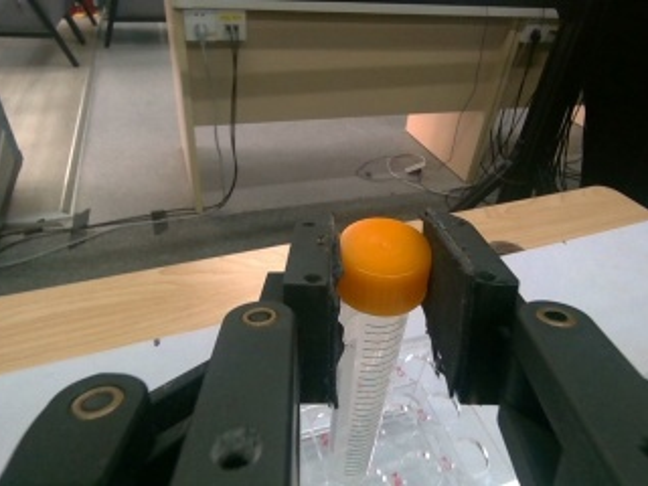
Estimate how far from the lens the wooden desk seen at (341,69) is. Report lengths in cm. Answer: 143.8
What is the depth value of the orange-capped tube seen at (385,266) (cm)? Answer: 9.1
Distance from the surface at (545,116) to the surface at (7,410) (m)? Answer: 1.482
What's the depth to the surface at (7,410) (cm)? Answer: 26.7
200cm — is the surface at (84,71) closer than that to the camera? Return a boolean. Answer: false
